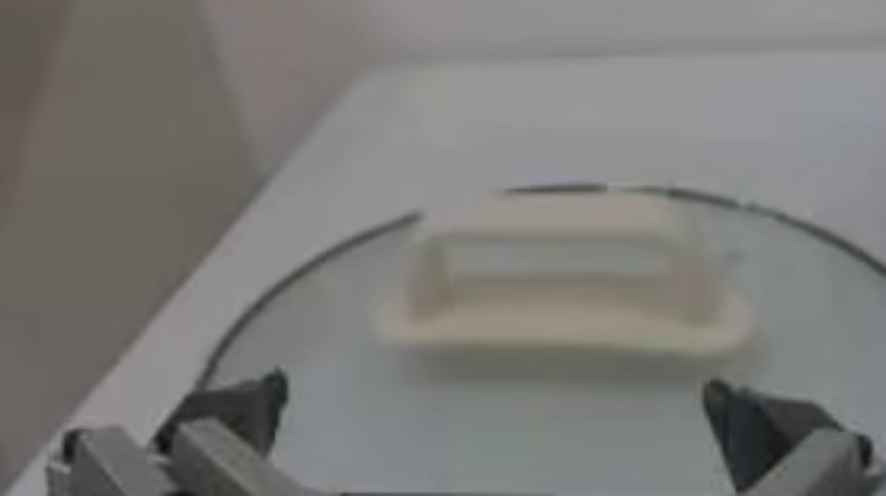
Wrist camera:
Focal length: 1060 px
Report the longest visible dimension of the white handle at 542,270. 0.110 m
Before the grasp: does the white handle at 542,270 fit within a 0.038 m grip aperture? Answer yes or no. No
Distance from the white handle at 542,270 to the lid at 414,417? 0.070 m
